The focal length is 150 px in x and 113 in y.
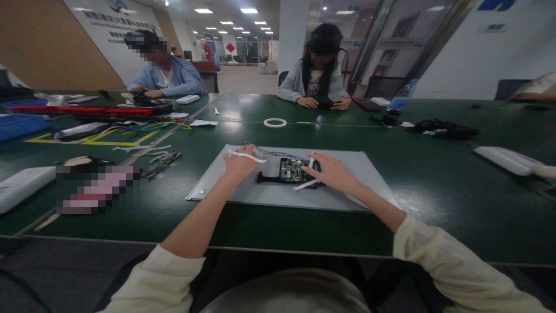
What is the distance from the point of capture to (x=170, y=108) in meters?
0.785

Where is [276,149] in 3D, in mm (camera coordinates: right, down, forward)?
(-6, -29, 487)

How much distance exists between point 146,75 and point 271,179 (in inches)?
65.68

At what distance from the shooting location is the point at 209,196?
269 millimetres

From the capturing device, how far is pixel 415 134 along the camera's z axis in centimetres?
67.8

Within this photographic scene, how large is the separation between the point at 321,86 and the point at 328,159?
1123 mm

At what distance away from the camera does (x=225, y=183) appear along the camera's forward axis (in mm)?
288

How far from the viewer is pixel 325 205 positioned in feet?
1.020

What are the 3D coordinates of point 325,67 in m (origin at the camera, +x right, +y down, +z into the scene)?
(0.335, -0.829, 1.060)

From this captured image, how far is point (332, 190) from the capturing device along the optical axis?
34.7cm

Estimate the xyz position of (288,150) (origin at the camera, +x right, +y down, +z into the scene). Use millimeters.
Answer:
(34, -26, 487)

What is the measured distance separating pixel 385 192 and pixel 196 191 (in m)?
0.440

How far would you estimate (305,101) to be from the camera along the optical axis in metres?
0.891

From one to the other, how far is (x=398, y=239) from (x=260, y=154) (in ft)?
1.225

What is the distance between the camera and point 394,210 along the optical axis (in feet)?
0.865

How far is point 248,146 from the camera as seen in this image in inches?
15.25

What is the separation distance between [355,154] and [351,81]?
3.312 metres

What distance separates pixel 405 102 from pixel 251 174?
41.62 inches
